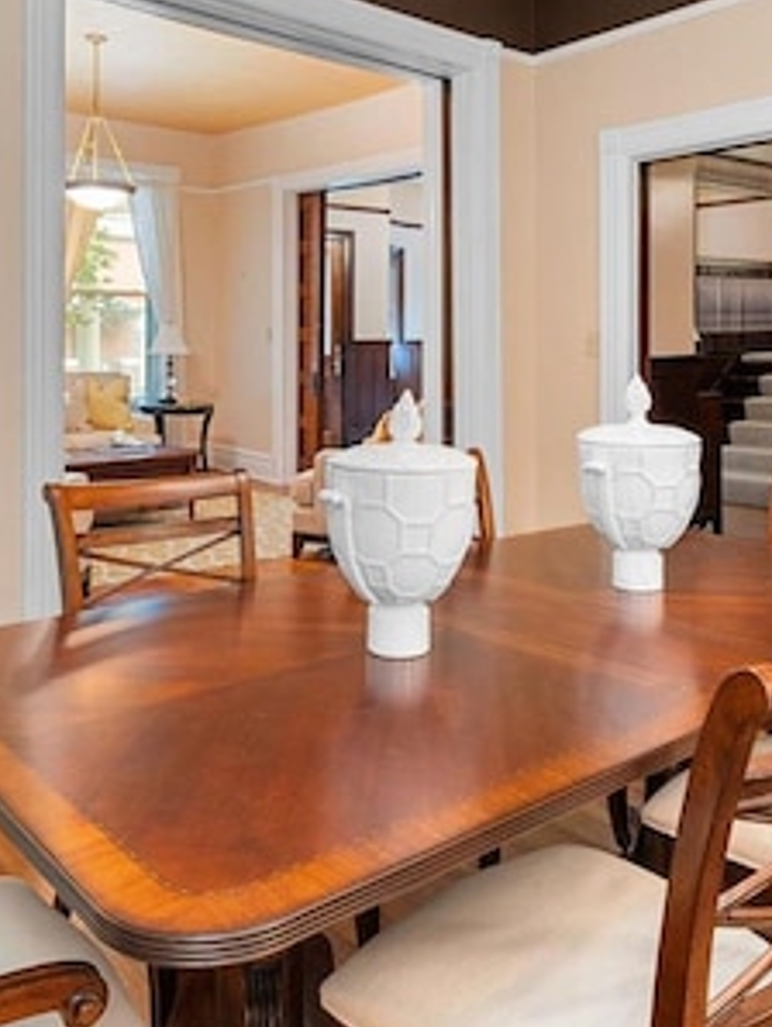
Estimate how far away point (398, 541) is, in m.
1.31
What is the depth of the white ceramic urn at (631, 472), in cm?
175.2
